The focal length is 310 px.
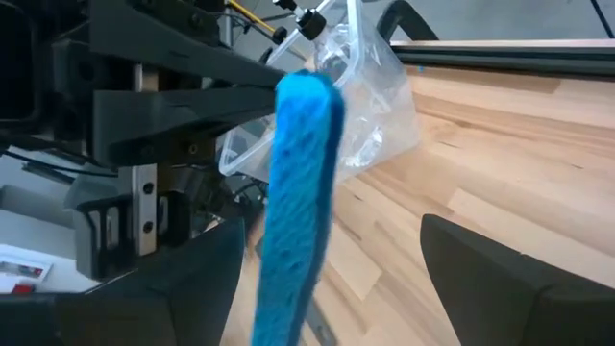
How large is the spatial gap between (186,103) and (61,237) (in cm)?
623.2

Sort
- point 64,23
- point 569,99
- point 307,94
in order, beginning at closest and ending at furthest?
point 307,94
point 64,23
point 569,99

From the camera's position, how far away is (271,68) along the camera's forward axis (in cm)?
10.8

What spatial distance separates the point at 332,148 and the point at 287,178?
0.01 m

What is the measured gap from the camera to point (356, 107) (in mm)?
327

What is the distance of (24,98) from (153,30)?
62mm

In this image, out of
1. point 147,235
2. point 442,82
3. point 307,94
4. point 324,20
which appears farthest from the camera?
point 442,82

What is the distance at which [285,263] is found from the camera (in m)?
0.08

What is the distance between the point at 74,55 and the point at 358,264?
0.34 metres

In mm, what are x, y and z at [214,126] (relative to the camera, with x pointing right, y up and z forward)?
(-41, 22, 140)

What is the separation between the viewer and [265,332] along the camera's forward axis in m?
0.09

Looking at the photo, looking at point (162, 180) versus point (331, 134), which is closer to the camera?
point (331, 134)

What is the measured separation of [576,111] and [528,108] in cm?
3.8

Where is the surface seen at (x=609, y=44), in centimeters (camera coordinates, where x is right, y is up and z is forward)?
(25.2, 10.8, 25.6)

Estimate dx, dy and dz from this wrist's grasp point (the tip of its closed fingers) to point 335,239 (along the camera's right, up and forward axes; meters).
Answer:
(0.031, -0.069, 0.312)

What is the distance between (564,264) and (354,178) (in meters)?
0.26

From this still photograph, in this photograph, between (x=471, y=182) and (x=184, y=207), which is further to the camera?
(x=471, y=182)

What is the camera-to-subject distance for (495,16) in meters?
1.44

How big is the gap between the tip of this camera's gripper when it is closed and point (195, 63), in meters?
0.08

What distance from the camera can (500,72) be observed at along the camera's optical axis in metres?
0.34

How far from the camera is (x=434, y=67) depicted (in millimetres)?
415

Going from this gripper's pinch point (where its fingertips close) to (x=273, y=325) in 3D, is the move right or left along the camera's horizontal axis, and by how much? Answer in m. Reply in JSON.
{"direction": "left", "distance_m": 0.020}

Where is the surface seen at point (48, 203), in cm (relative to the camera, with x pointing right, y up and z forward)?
(-413.4, -45.9, 496.3)

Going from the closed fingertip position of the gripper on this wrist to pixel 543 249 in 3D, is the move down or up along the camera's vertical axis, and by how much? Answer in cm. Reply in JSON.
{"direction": "down", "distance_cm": 4.0}

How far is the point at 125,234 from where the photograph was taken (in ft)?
0.51

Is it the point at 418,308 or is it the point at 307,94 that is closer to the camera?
the point at 307,94

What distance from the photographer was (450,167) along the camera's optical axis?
0.34 meters
